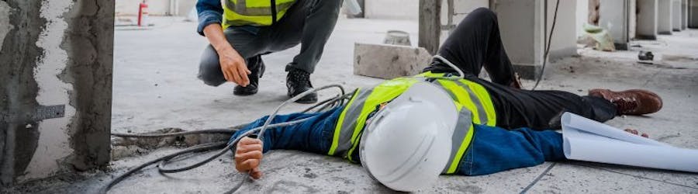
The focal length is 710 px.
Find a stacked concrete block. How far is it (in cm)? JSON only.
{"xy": [388, 60], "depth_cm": 378.2}
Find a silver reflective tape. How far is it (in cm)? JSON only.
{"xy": [351, 121], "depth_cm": 198.5}
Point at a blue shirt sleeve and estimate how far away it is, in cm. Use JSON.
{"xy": [298, 132], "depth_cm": 215.5}
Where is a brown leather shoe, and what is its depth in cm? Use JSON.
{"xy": [630, 101], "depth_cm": 267.7}
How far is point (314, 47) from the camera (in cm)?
303.1
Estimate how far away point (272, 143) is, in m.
2.165
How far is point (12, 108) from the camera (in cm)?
170.8
